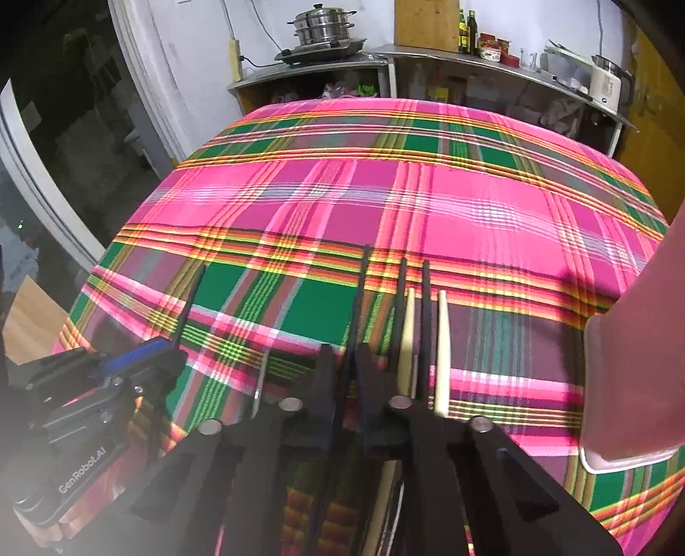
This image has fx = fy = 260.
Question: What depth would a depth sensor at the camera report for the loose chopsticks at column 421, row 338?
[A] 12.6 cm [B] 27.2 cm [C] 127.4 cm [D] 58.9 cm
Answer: A

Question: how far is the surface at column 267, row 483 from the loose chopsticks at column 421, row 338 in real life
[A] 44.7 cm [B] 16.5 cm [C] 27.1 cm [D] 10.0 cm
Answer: D

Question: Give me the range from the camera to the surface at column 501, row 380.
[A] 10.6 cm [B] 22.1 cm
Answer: A

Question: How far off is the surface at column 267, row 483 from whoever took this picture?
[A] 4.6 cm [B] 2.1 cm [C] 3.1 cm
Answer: A

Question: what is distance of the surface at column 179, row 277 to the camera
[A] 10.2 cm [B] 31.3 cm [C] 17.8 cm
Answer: C

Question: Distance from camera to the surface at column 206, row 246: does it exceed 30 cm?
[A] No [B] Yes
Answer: A

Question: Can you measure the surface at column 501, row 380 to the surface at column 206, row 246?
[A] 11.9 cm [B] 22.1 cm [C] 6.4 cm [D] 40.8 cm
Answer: B

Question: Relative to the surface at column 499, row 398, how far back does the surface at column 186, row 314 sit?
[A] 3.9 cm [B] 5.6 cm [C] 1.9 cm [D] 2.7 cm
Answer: B

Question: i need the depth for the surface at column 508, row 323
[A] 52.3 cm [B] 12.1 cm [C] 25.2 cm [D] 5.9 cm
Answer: B

